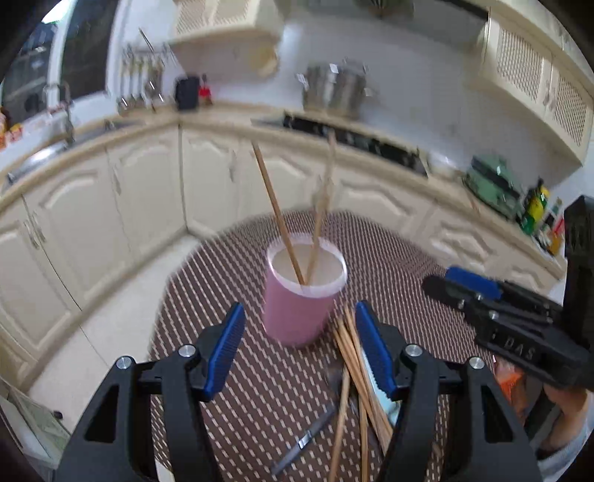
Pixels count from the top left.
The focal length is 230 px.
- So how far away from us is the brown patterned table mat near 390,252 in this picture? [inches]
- About 17.8 in
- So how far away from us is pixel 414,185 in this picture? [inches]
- About 27.4 in
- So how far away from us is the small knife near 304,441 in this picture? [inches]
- About 6.7 in
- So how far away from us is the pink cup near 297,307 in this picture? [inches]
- About 8.4 in
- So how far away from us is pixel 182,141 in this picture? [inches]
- About 39.1 in
